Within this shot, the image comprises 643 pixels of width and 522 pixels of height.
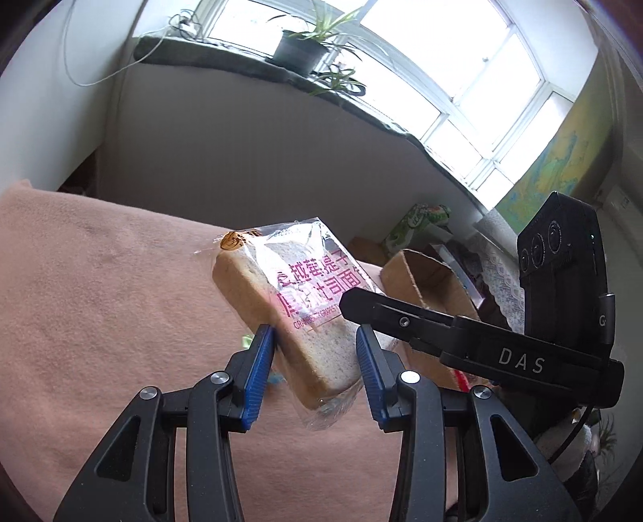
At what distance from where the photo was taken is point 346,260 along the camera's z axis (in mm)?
157

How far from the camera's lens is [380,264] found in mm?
945

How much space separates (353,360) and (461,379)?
0.209 m

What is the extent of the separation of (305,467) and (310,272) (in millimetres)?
168

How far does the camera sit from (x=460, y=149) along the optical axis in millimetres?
1571

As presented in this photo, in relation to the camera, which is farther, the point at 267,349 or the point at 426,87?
the point at 426,87

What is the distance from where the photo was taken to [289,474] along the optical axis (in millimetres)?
148

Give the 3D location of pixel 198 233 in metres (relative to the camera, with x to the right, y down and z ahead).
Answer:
(-0.141, -0.041, 0.270)

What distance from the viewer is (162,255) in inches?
8.84

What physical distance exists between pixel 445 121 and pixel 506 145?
29.53 inches

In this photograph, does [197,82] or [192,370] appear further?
[197,82]

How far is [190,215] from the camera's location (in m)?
0.725

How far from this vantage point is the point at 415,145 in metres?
0.701

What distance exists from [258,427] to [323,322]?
5.03 inches

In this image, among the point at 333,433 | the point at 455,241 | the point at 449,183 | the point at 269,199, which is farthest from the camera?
the point at 455,241

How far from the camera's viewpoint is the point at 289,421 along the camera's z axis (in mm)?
185

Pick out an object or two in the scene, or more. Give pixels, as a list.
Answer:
- cardboard box (418, 273)

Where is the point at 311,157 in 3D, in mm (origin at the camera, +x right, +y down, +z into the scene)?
(-16, -322, 676)
